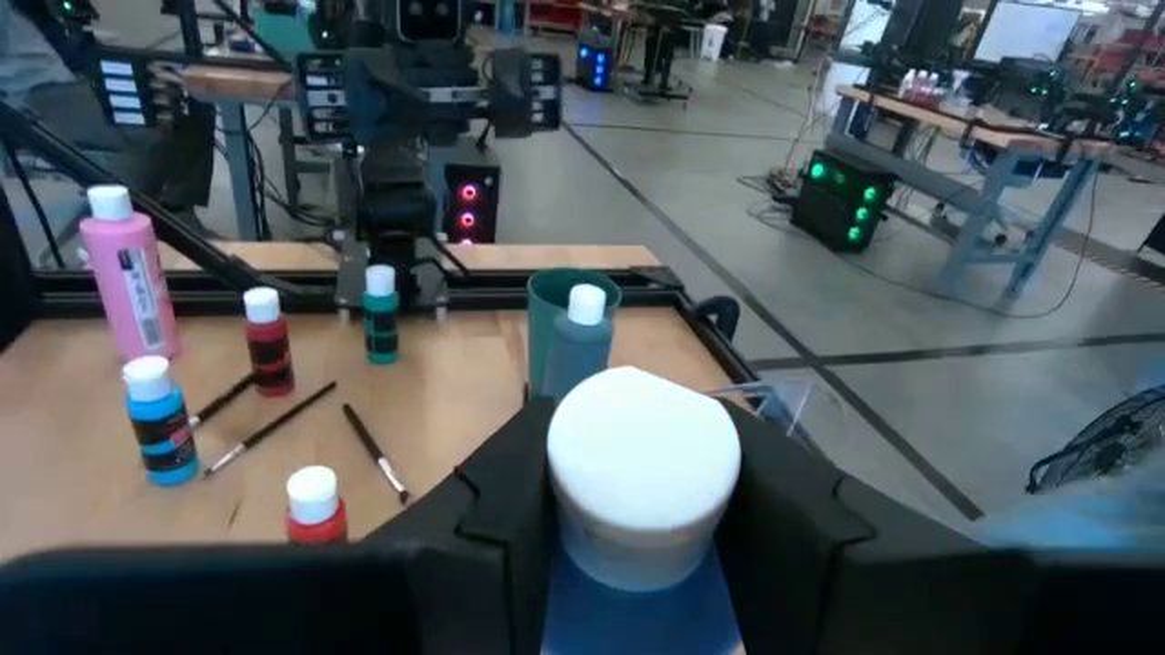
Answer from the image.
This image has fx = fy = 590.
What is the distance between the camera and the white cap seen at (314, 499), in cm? 33.6
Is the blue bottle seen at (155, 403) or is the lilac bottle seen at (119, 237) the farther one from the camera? lilac bottle
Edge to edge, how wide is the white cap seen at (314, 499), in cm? 2.7
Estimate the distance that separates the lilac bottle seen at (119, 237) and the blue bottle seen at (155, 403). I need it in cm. 17.9
